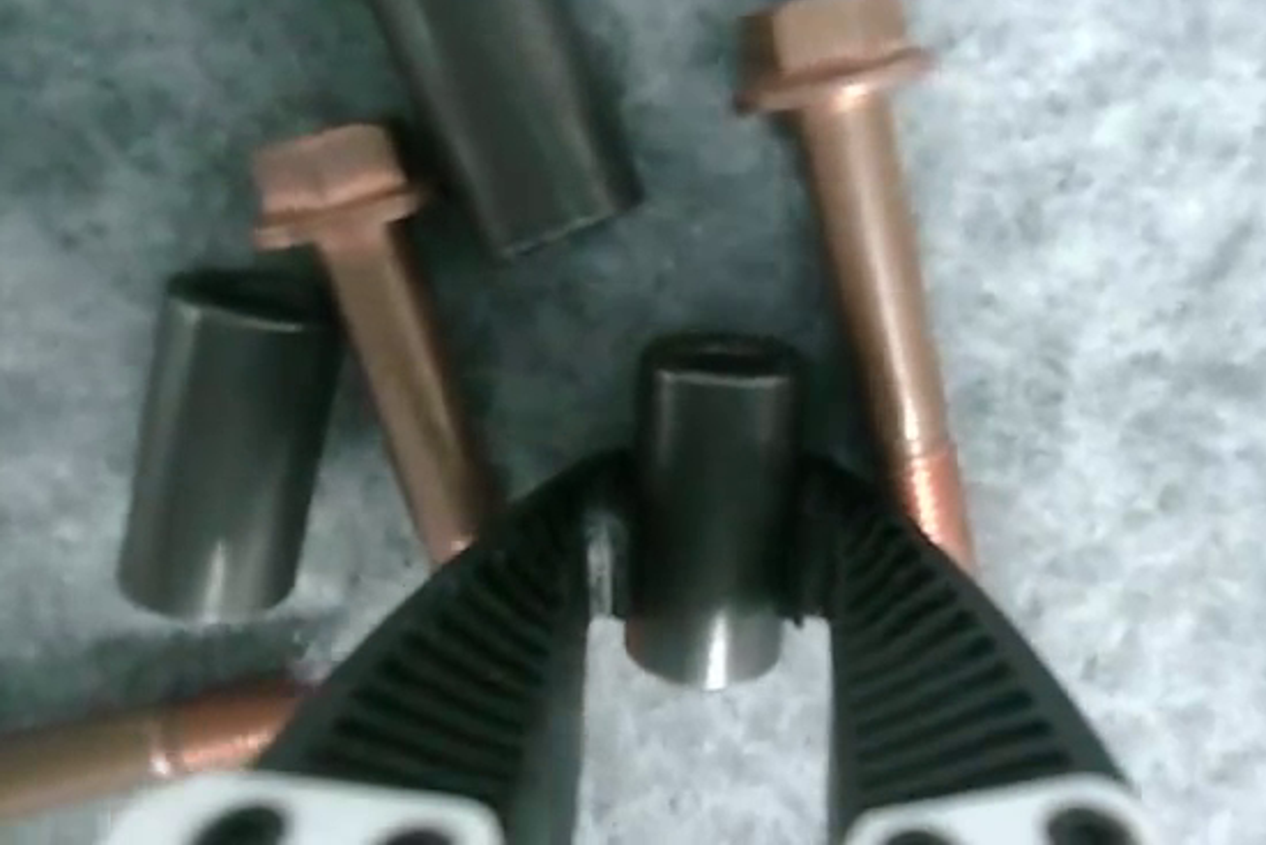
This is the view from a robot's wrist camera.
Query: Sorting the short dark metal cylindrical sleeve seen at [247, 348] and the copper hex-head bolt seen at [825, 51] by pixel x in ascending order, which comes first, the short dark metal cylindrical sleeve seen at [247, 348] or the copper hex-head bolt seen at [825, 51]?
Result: The short dark metal cylindrical sleeve.
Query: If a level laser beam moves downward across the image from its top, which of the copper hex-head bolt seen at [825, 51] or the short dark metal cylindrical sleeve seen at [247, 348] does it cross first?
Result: The copper hex-head bolt.
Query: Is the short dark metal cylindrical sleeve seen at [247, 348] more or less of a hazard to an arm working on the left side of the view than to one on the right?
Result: More.
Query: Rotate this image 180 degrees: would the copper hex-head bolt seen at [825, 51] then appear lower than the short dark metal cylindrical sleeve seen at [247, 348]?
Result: Yes.
